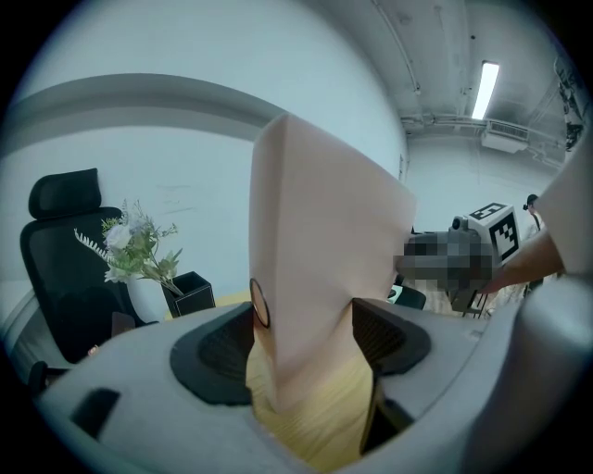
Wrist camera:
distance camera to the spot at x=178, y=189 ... 0.47 m
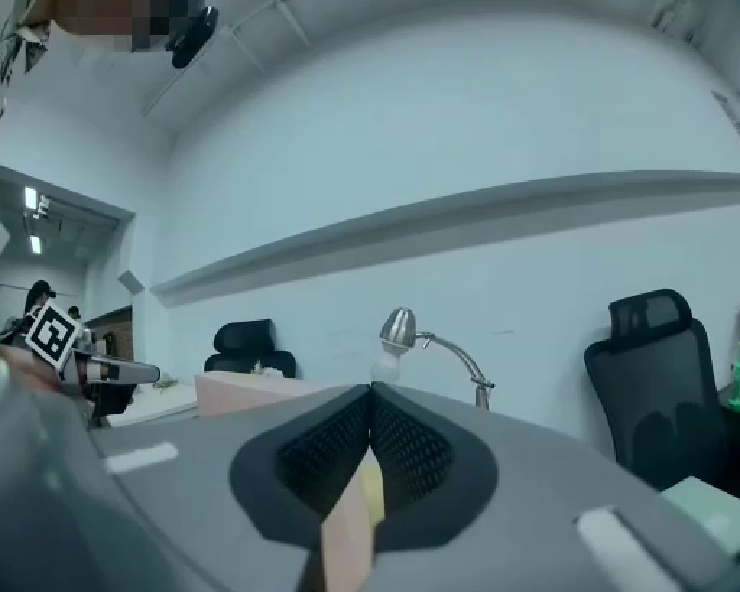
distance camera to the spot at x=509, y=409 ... 0.70 m
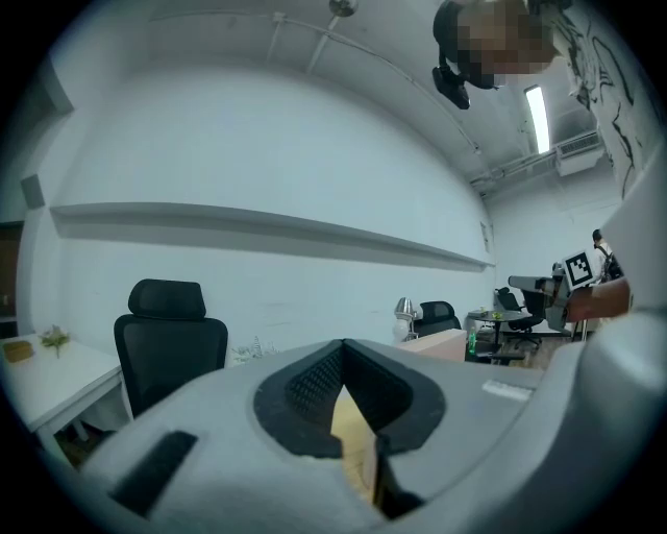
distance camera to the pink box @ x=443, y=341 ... 0.24 m
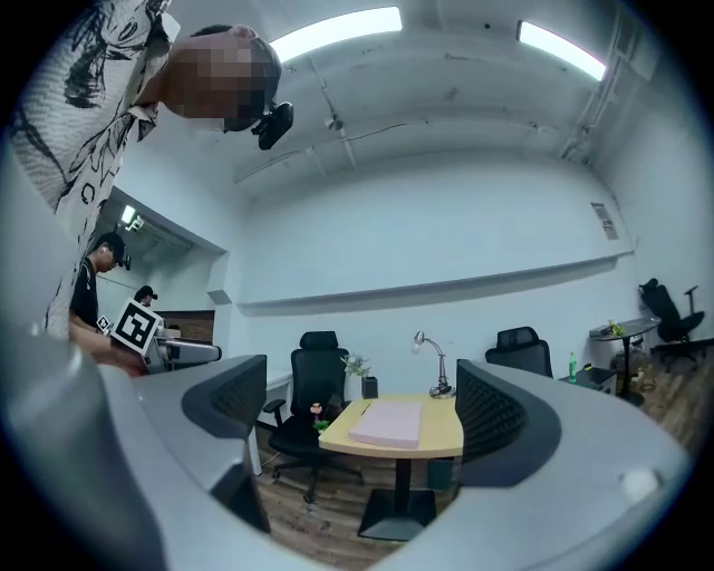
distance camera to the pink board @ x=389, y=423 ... 0.52 m
